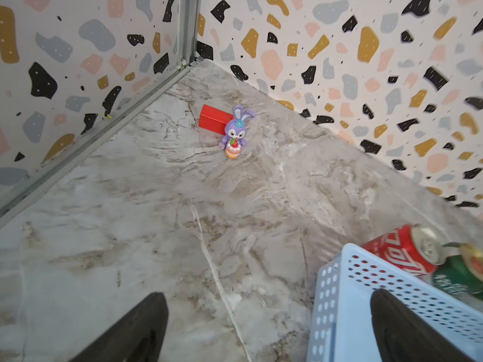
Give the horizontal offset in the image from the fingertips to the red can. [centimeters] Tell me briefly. My estimate is 18.3 cm right.
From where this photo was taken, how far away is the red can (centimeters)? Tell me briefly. The red can sits about 27.0 cm away.
